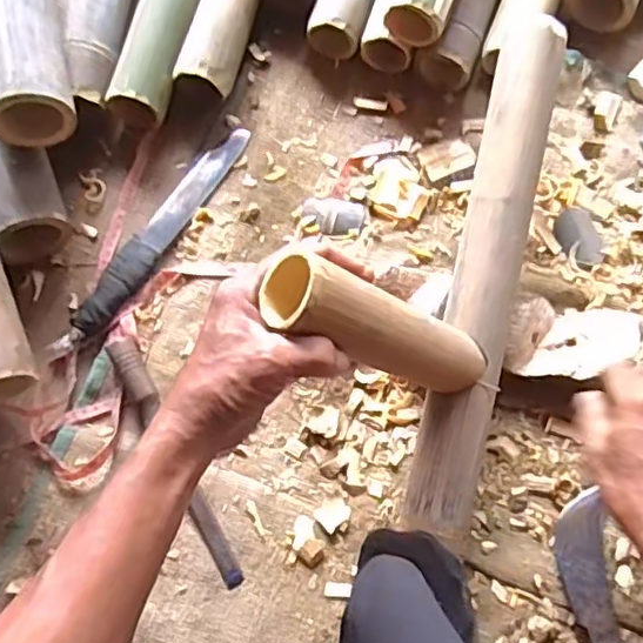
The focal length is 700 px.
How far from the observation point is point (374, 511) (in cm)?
61.3

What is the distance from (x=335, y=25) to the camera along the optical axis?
68.4cm

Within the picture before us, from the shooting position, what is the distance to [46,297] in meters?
0.694

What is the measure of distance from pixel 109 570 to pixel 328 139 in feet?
1.564

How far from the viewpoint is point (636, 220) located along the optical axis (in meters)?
0.660

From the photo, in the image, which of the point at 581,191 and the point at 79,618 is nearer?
the point at 79,618

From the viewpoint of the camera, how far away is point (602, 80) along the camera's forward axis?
70.1 centimetres

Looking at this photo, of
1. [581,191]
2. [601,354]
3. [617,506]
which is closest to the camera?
[617,506]

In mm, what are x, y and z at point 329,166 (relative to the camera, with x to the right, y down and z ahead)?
(9, -156, 705)

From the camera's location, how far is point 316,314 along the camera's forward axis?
1.395 feet

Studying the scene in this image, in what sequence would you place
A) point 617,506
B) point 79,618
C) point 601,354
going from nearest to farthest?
1. point 79,618
2. point 617,506
3. point 601,354

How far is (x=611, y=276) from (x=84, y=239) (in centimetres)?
51.5

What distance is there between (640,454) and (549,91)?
0.317m

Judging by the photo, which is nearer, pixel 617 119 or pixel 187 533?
pixel 187 533

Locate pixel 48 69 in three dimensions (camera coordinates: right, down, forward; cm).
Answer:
(-23.5, -21.8, 62.3)

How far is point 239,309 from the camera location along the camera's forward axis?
1.456 feet

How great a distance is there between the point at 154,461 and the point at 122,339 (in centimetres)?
26.9

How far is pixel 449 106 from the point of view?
0.702 meters

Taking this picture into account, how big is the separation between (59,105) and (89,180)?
10.1 cm

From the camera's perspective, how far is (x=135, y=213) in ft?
2.349

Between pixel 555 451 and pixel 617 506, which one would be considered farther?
pixel 555 451

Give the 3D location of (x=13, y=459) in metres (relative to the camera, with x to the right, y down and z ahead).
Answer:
(-0.280, 0.126, 0.656)

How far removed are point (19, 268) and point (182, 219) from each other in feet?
0.531
